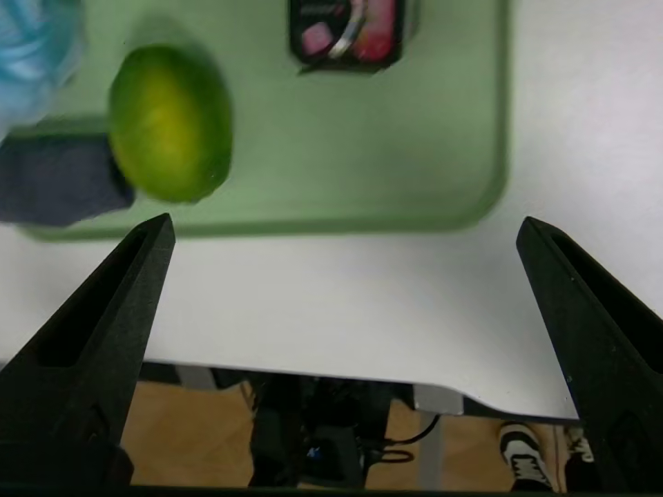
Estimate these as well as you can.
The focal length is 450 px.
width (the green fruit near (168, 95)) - 64 millimetres
